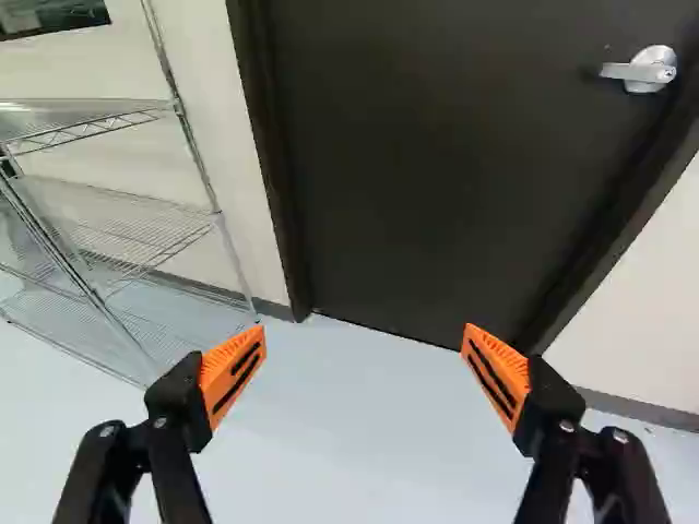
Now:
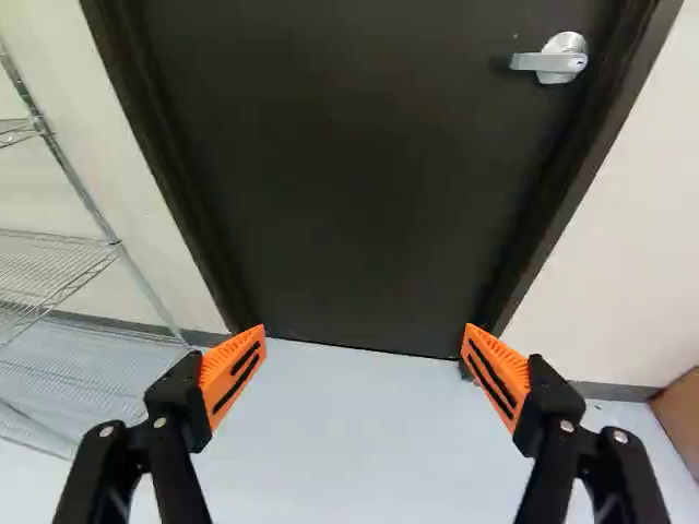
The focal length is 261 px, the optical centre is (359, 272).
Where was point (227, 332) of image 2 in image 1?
[288, 304]
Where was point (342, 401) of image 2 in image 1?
[385, 380]
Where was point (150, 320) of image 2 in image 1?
[230, 286]
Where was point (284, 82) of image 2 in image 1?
[380, 83]
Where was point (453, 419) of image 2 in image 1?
[493, 417]
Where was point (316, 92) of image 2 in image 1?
[406, 92]
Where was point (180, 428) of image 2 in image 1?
on the gripper
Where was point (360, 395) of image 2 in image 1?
[403, 379]
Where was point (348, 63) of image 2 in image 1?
[441, 67]
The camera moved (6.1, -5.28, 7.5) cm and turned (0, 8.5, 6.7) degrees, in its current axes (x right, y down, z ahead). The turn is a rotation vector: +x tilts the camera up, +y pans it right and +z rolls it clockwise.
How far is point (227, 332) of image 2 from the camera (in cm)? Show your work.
Same point in image 1: (288, 304)
Lens distortion: small
Corrected for the turn = (288, 304) rotated by (0, -8.5, -6.7) degrees = (249, 317)
Shift in x = 249 − 227 = 22 px
Pixels from centre = 249 − 359 = -110 px
Depth = (focal length × move right − pixels from centre × move ahead) / shift = (261 × 6.1 − (-110) × 7.5) / 22 = (1592.1 − (-825)) / 22 = 2417.1 / 22 = 109.9 cm
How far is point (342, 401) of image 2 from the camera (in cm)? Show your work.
Same point in image 1: (385, 380)
Lens distortion: small
Corrected for the turn = (385, 380) rotated by (0, -8.5, -6.7) degrees = (359, 378)
Shift in y = 378 − 401 = -23 px
Pixels from centre = 378 − 272 = 106 px
Depth = (focal length × move down − pixels from centre × move ahead) / shift = (261 × (-5.28) − 106 × 7.5) / (-23) = (-1378.08 − 795) / (-23) = -2173.08 / (-23) = 94.5 cm
